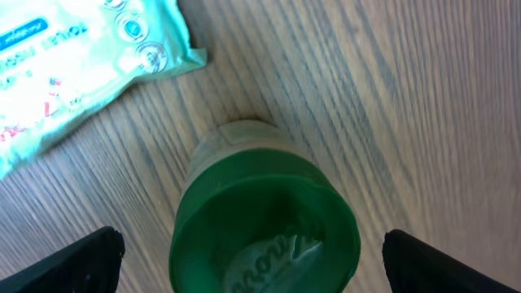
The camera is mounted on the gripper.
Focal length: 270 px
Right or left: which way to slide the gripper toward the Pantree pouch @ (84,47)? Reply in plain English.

Relative to the gripper, the Pantree pouch @ (84,47) is on the left.

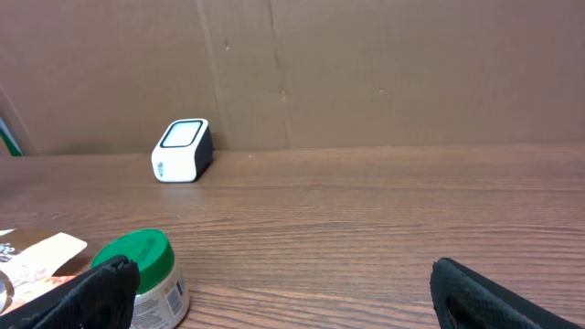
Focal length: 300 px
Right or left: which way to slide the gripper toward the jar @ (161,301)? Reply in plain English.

Relative to the gripper, the jar @ (161,301) is on the left.

